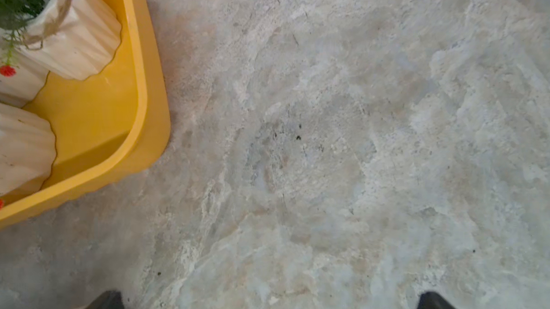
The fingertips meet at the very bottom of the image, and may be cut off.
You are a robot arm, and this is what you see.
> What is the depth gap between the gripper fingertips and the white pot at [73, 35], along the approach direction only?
25.5 cm.
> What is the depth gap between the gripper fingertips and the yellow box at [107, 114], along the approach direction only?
25.7 cm.
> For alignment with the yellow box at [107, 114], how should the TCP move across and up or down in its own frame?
Left 19.0 cm; down 5.1 cm.
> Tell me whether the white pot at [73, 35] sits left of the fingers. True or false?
True.
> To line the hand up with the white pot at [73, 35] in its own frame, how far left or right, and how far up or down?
Left 20.4 cm; up 3.0 cm.
